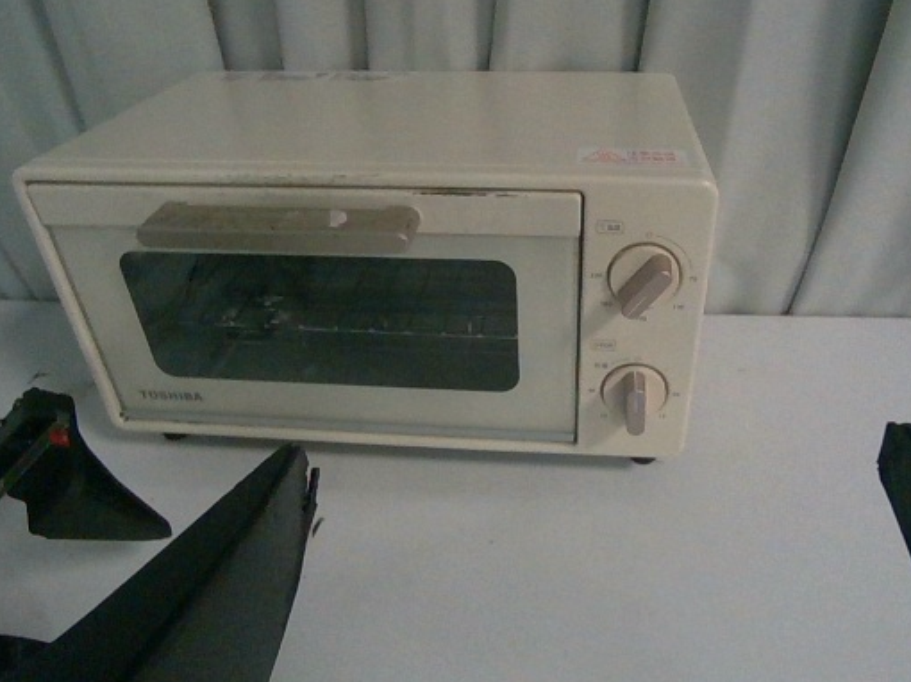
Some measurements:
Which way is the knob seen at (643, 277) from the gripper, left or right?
right
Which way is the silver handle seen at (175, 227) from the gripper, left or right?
left
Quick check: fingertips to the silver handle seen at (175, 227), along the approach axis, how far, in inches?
9.4 inches
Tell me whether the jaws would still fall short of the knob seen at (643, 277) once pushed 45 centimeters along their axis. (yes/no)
no
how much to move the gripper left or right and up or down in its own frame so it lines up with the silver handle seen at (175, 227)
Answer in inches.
left by 6.7 inches, down by 3.0 inches
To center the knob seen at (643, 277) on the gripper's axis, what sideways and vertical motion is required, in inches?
right by 2.3 inches, down by 3.9 inches
